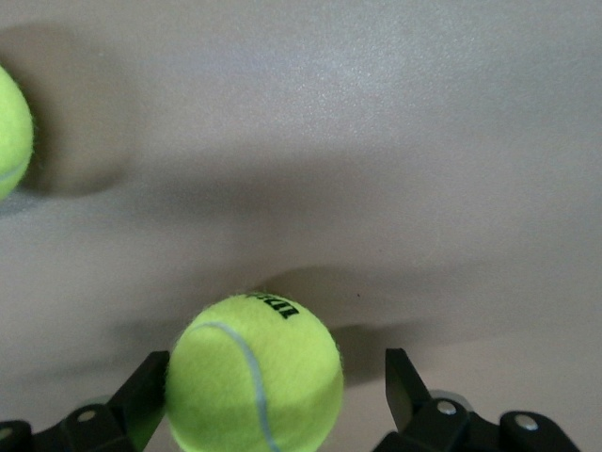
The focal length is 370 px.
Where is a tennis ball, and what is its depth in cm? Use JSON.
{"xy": [254, 383], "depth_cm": 11.6}
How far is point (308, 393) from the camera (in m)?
0.121
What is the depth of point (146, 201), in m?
0.156
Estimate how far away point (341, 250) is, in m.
0.162
